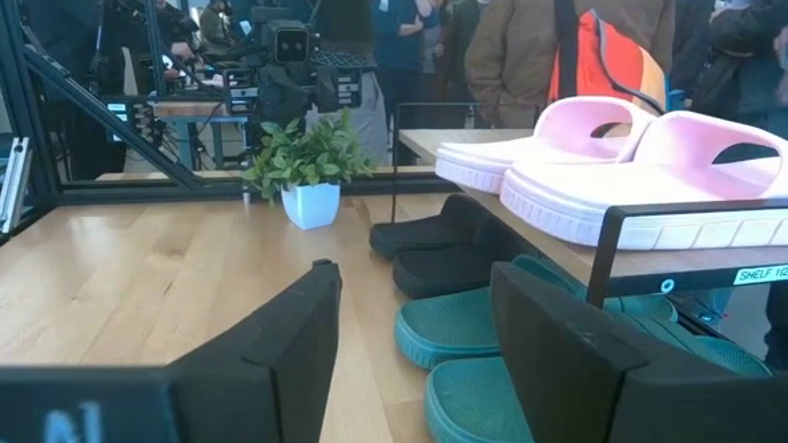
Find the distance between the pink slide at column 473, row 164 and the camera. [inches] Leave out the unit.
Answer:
11.9
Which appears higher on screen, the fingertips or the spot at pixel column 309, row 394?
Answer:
the fingertips
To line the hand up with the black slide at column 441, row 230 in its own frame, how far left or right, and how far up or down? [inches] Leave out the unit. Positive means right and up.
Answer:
(+2.9, -5.7)
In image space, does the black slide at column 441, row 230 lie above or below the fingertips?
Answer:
above
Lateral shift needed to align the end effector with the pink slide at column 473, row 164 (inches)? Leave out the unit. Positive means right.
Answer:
+2.3
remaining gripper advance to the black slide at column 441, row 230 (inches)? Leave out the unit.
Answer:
15.9
